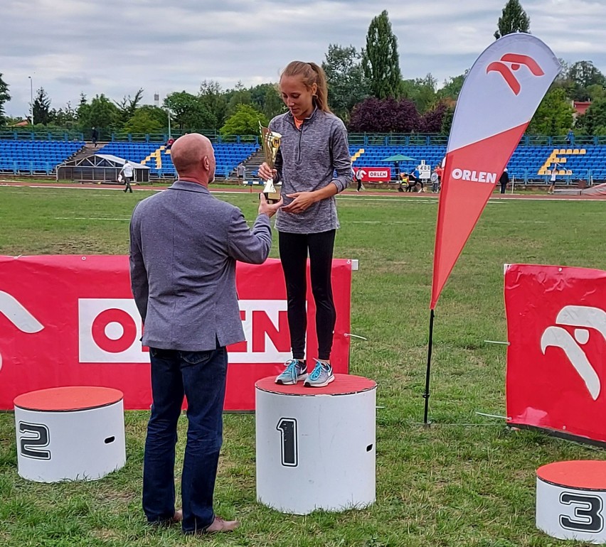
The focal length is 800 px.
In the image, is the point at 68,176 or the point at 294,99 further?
the point at 68,176

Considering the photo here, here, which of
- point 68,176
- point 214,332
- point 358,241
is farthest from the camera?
point 68,176

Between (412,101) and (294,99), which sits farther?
(412,101)

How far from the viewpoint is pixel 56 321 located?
6.14m

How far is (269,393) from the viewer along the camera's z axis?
14.5 ft

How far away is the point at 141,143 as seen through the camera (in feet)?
184

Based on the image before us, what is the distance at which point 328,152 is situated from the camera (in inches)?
182

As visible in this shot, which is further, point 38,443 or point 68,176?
point 68,176

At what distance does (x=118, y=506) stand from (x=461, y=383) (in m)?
3.51

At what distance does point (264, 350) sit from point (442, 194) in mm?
1871

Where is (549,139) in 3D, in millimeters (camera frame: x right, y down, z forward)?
(16315, -8875, 52656)

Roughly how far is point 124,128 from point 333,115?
66860 millimetres

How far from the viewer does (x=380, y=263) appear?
14.2m

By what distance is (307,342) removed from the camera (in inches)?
251

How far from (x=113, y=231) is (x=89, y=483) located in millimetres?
13289

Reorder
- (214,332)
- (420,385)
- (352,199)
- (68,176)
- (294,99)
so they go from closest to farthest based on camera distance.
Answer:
(214,332) < (294,99) < (420,385) < (352,199) < (68,176)

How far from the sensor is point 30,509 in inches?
173

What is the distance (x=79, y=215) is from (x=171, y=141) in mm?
30533

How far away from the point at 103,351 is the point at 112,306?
37 centimetres

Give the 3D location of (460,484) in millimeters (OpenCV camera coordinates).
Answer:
(951, 1273, 4801)

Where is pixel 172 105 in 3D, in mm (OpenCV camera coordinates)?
(-11855, -15279, 72250)

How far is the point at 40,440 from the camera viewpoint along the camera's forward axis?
485cm

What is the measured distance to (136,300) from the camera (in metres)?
4.13
